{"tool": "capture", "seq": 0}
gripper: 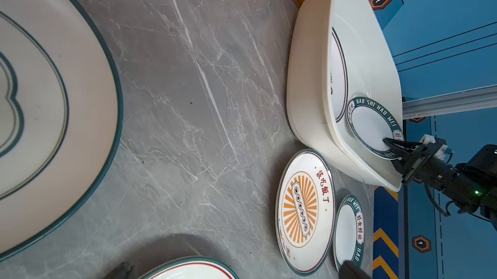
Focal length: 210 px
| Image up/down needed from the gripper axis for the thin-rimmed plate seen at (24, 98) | up |
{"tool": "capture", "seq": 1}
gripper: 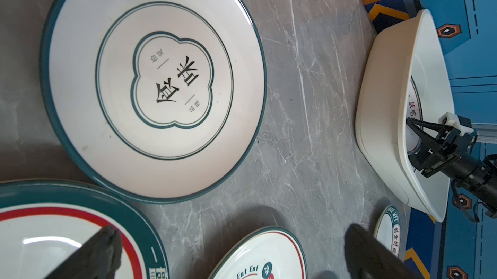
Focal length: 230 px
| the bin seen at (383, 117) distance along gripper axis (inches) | 11 |
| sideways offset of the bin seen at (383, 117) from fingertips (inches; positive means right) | 10 |
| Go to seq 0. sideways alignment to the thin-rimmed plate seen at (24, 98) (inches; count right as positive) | -6 |
